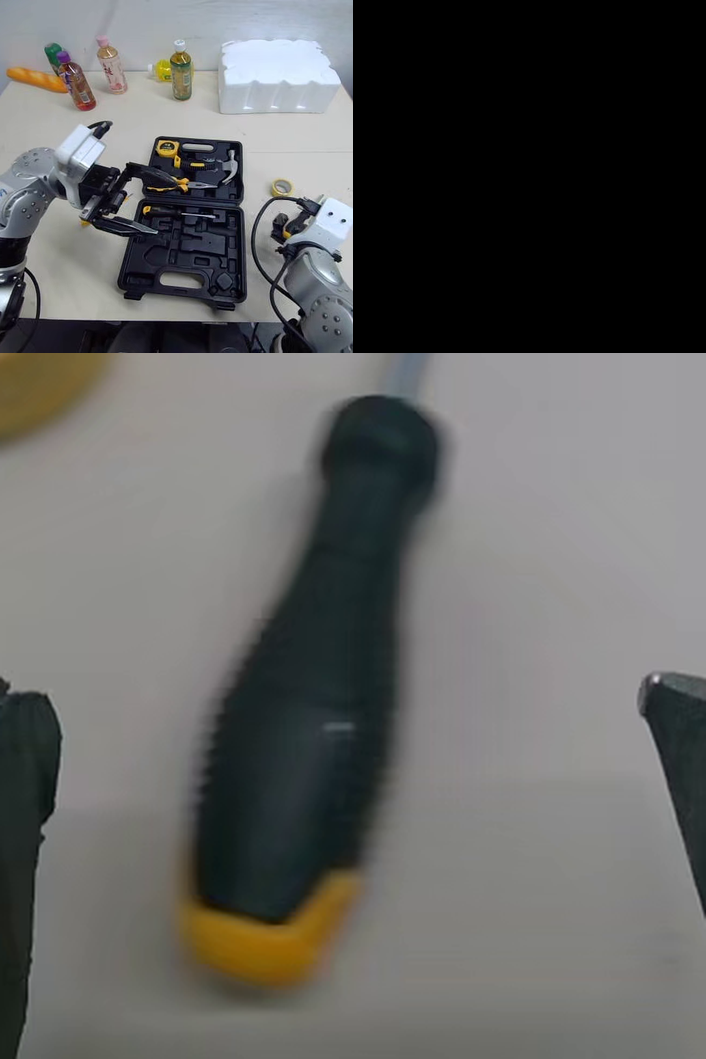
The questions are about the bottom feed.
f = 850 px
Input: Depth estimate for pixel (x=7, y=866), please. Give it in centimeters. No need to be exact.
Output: around 8 cm
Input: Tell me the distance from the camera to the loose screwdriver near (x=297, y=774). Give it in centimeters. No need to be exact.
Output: around 10 cm
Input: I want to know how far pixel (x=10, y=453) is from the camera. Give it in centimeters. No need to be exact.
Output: around 14 cm
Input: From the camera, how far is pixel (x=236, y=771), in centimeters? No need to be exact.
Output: around 10 cm
